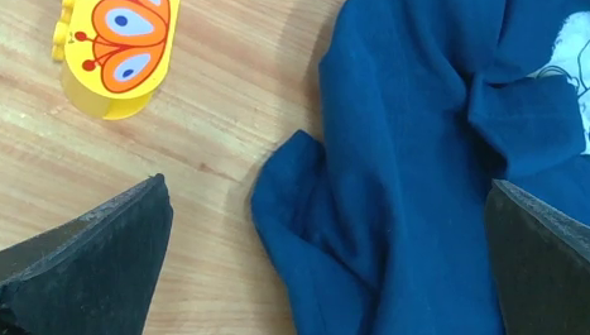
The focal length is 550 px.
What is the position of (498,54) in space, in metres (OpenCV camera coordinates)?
(0.114, -0.063, 0.296)

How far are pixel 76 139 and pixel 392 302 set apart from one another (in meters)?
0.148

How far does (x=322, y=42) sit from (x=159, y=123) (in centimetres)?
10.0

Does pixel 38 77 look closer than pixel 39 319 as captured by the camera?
No

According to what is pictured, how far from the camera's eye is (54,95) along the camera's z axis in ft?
0.760

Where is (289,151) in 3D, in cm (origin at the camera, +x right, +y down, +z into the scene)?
(-0.2, -0.8, 26.5)

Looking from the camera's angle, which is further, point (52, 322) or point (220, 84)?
point (220, 84)

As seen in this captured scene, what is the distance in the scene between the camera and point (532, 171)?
290 millimetres

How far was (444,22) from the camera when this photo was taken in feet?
0.914

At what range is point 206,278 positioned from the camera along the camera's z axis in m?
0.244

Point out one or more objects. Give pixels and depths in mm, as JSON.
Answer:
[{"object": "yellow butterfly block", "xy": [118, 34], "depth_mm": 215}, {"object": "garment", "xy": [418, 199], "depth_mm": 280}]

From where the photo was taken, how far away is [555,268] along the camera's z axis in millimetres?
102

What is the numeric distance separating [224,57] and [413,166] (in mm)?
112

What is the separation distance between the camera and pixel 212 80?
0.860 feet

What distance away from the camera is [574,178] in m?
0.317

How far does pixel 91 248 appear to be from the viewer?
4.04 inches

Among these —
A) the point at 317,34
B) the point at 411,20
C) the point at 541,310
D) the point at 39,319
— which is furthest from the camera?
the point at 317,34

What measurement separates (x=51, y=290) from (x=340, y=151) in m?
0.168
